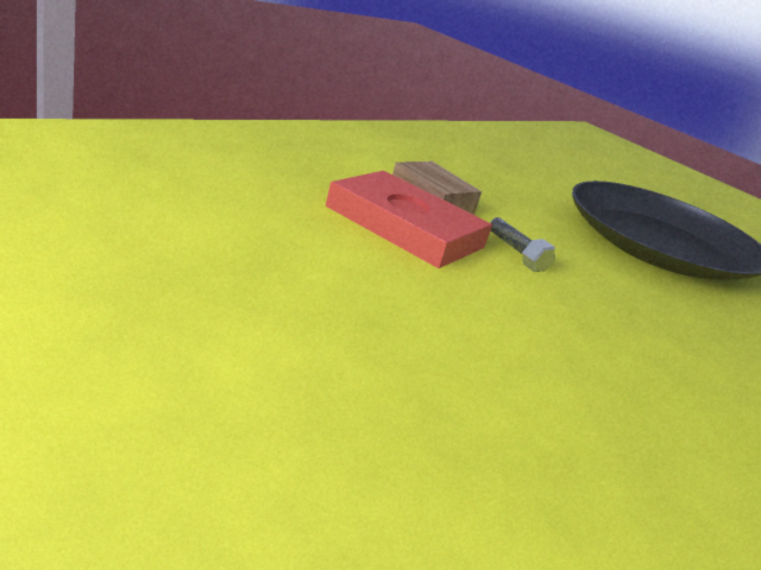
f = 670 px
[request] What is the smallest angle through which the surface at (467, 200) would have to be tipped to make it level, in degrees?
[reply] 90 deg.
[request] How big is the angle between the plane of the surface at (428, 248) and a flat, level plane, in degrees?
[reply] 90 deg.
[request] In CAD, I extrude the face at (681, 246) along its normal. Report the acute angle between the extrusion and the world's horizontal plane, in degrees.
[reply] 90 deg.
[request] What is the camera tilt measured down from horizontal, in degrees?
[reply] 28 deg.
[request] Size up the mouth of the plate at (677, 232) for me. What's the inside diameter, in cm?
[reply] 13.1 cm.
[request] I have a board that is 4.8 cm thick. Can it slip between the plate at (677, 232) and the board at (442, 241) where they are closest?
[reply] Yes.
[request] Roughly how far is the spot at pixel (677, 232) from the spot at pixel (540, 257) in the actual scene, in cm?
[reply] 17.6 cm.
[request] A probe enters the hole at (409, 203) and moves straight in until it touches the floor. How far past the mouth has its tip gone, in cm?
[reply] 0.3 cm.
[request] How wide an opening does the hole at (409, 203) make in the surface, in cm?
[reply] 2.5 cm.
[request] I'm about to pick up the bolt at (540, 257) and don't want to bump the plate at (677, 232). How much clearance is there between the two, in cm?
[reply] 5.9 cm.
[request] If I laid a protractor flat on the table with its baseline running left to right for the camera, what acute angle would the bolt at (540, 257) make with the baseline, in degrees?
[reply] 57 deg.
